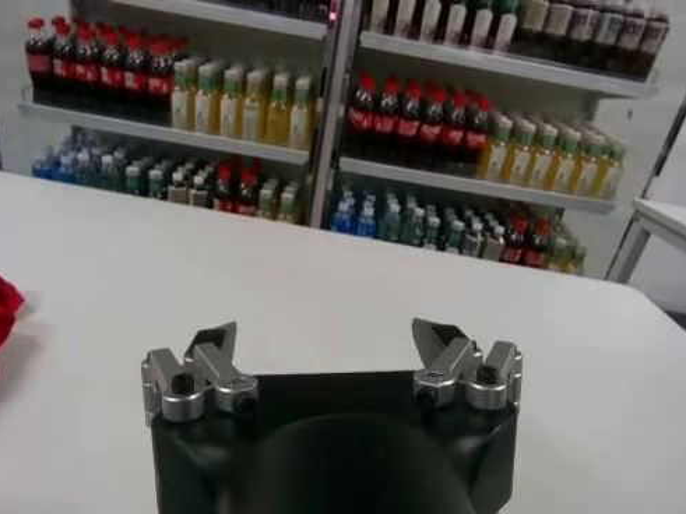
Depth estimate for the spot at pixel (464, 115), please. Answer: That's 4.6 feet.
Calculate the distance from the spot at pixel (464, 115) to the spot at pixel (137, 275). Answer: I'd say 3.9 feet.
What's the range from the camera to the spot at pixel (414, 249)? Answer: 2.1 feet or so.
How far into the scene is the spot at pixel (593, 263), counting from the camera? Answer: 6.1 feet.
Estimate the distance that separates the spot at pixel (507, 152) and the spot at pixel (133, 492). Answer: Straight line: 4.6 feet.
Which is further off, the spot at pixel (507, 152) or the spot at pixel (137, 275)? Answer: That's the spot at pixel (507, 152).
